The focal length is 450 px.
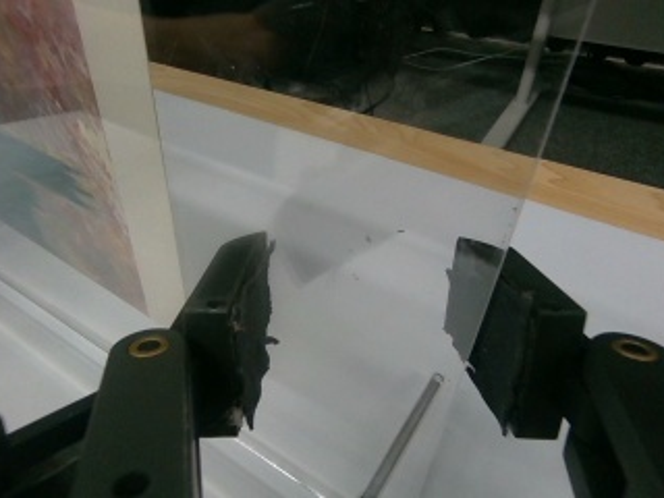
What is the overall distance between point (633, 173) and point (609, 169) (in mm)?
67

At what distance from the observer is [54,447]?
6.2 cm

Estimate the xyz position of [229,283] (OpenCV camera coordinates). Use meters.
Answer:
(-0.019, 0.006, 0.083)

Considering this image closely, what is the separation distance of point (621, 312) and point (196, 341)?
253 mm

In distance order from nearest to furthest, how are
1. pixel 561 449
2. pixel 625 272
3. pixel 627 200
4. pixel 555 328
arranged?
pixel 555 328 → pixel 561 449 → pixel 625 272 → pixel 627 200

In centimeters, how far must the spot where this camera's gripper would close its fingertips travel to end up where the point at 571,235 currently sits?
23.4

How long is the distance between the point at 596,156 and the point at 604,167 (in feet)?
0.183

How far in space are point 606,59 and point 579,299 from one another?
1.929 m

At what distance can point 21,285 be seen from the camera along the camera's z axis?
27.7 centimetres

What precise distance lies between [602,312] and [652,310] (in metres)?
0.027

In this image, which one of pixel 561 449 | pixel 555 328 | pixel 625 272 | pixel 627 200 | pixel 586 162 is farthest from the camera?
pixel 586 162

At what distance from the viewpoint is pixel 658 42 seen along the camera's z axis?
52.15 inches

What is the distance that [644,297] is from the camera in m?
0.257

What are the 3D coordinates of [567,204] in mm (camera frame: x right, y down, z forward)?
(176, -33, 343)

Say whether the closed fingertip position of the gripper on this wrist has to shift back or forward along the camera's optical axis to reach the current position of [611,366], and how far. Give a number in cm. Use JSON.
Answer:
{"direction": "back", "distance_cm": 4.5}

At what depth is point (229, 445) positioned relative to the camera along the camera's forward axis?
20.6 cm

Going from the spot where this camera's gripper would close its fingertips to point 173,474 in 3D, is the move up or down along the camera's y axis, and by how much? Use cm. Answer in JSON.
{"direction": "down", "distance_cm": 1.9}

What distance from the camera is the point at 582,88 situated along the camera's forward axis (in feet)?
5.614

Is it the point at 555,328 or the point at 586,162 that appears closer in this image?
the point at 555,328

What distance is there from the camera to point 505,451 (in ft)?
0.661

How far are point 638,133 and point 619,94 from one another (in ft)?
0.843

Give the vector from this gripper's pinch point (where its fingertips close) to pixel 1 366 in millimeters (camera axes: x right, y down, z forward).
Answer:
(-184, 57, 124)

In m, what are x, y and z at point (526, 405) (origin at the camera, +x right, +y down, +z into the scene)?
(0.034, 0.028, 0.081)

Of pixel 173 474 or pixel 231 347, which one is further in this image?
pixel 231 347

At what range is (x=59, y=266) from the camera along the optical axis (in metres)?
0.287

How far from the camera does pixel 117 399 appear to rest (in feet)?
0.194
